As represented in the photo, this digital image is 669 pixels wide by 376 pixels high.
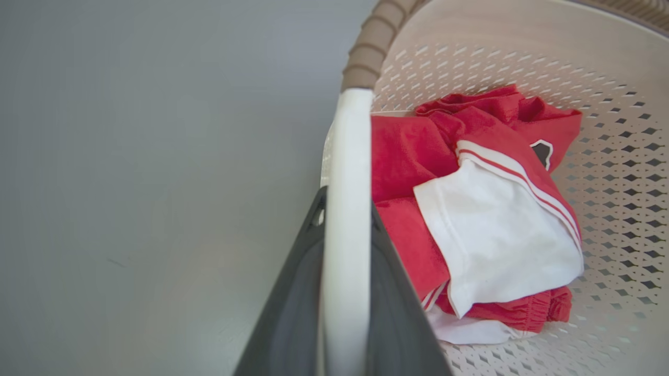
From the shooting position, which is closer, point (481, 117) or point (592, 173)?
point (481, 117)

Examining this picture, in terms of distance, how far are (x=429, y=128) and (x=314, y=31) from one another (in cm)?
13.0

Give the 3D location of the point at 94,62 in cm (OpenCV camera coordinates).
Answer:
(-16.5, -8.2, 16.9)

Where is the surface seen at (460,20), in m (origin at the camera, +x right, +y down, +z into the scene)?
(0.062, -0.078, 0.121)

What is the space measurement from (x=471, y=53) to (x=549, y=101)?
103mm

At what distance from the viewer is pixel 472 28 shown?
0.128 metres

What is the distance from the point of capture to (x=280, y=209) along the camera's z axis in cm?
20.7

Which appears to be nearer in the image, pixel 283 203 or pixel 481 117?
pixel 481 117

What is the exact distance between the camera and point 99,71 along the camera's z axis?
0.170 metres

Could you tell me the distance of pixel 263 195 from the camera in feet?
0.668

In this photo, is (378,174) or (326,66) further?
(326,66)

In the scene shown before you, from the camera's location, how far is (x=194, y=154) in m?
0.189

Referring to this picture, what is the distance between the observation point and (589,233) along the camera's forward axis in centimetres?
20.9

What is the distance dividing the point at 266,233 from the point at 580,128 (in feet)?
0.908

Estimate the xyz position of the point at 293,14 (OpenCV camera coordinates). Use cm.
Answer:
(-3.2, -13.7, 20.8)

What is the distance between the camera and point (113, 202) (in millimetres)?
175

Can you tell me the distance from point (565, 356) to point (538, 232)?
3.79 inches

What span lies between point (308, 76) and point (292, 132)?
5.0cm

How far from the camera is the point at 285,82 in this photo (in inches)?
8.16

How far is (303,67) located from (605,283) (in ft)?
0.991

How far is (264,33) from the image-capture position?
0.202 meters
